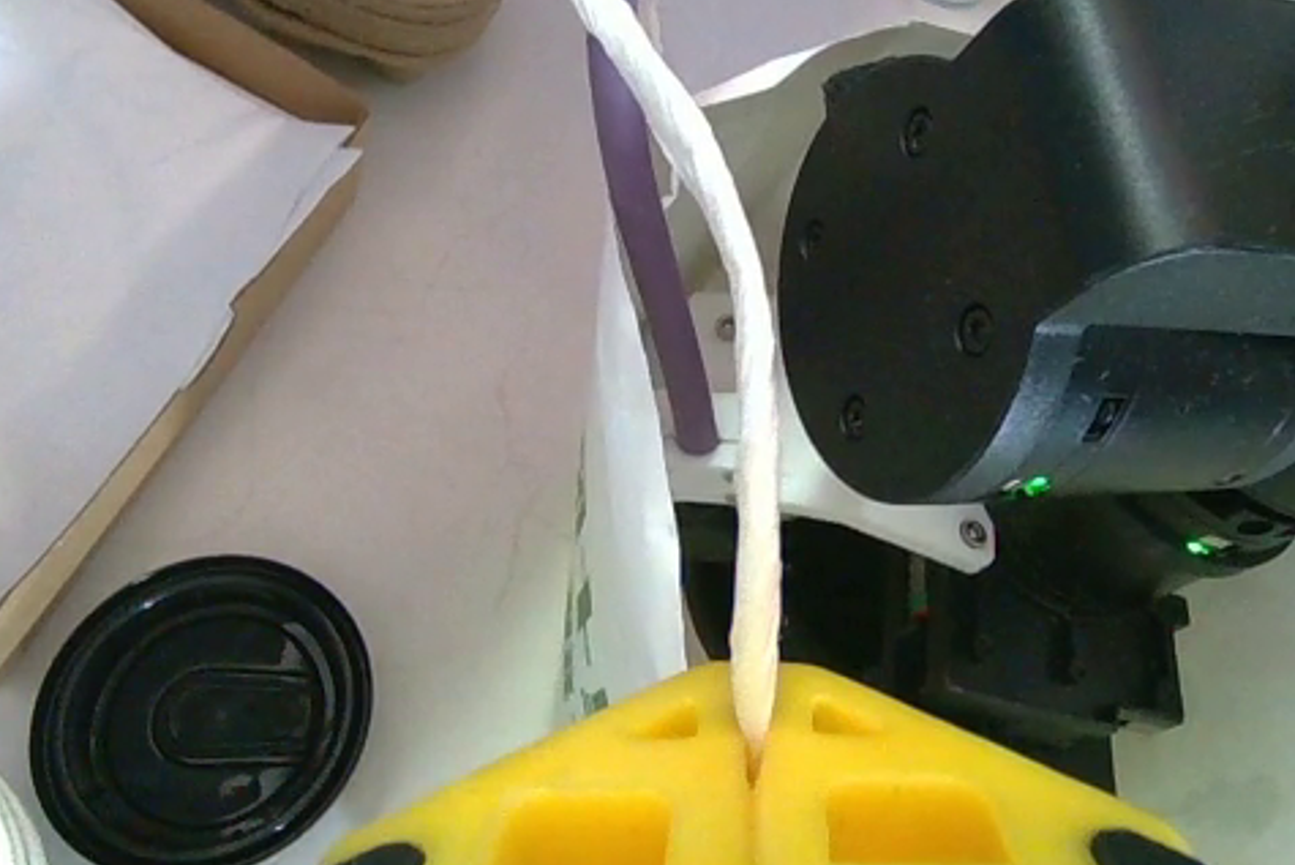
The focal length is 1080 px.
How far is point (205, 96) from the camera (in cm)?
37.9
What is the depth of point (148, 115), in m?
0.368
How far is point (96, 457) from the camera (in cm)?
31.9
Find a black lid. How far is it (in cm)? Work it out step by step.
Pixel: (203, 708)
Opposite edges: (94, 612), (308, 826)
Size in the image = sqrt((308 - 94)^2 + (826 - 612)^2) = 303 px
Actual size: about 8.9 cm
Distance from the camera = focal length * actual size / size in the image = 1080 * 8.9 / 303 = 31.7 cm
